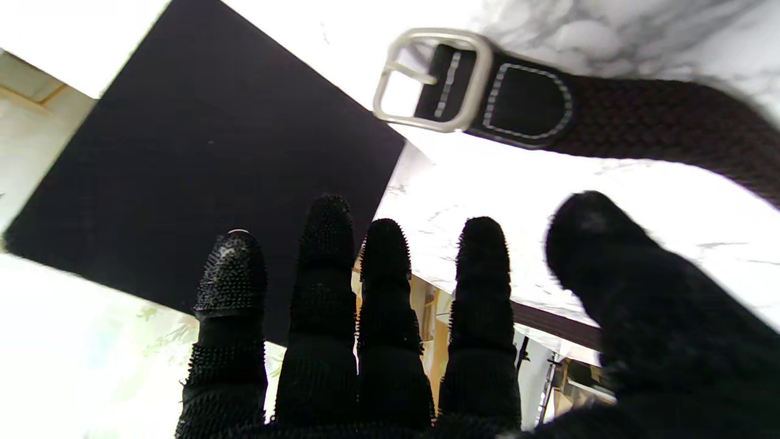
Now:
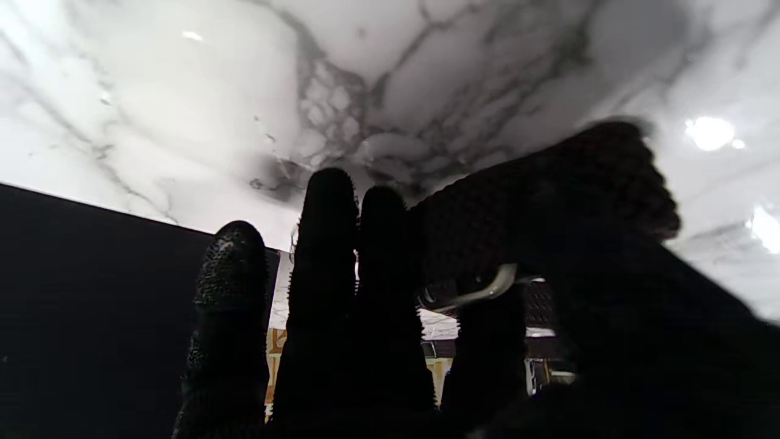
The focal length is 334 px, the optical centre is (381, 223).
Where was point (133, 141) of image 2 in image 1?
out of view
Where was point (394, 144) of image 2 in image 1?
[590, 36]
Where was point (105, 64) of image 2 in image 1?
out of view
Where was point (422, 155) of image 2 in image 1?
[608, 55]
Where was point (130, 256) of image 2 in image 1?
[303, 98]
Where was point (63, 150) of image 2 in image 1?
out of view
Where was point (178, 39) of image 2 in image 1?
out of view
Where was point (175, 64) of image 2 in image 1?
out of view
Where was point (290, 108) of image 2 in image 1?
out of view
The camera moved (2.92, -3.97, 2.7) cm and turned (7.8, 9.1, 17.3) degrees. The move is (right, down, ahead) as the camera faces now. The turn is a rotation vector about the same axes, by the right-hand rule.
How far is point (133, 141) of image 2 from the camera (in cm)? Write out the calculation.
In image 1: out of view, so can't triangulate
Depth by eye ≈ 10.8 cm
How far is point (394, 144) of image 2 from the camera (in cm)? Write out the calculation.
In image 1: (590, 36)
Lens distortion: small
Corrected for the turn = (590, 36) rotated by (-7.8, -9.1, -17.3) degrees = (463, 63)
Shift in y = 63 - 144 = -81 px
Pixels from centre = 63 - 223 = -160 px
Depth = (focal length × move down - pixels from centre × move ahead) / shift = (334 × (-3.97) - (-160) × 2.7) / (-81) = (-1325.98 - (-432)) / (-81) = -893.98 / (-81) = 11.0 cm
